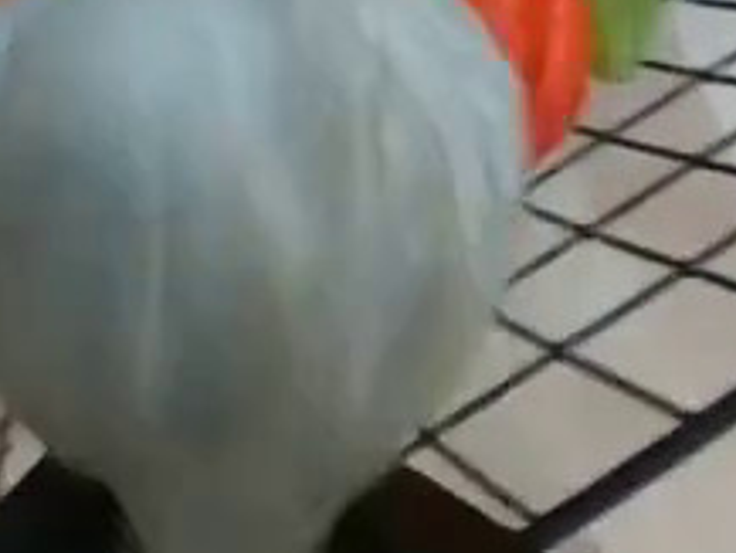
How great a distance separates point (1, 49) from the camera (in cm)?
7.7

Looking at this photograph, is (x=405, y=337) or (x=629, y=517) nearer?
(x=405, y=337)

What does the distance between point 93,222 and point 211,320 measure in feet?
0.035

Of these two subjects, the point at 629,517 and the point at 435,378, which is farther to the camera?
the point at 629,517

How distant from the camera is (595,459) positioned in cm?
32.2

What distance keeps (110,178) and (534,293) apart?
0.242 m

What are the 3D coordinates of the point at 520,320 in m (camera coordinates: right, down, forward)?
(0.039, 0.012, 0.308)

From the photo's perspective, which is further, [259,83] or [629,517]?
[629,517]

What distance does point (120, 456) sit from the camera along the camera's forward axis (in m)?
0.080

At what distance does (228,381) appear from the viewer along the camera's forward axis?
0.078m

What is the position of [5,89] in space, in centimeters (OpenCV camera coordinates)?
(-2.6, -1.3, 7.6)

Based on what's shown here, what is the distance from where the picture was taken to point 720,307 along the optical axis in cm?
33.0

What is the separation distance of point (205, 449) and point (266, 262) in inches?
0.58

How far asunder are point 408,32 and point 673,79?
0.818 ft

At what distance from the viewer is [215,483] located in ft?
0.266

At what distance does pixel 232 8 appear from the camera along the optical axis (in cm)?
7.8

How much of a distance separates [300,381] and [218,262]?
0.034ft

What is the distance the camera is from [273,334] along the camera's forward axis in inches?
3.05

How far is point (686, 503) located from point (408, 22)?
0.913 feet

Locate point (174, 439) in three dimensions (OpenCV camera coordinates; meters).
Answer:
(-0.014, 0.012, 0.079)

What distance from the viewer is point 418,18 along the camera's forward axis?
82mm
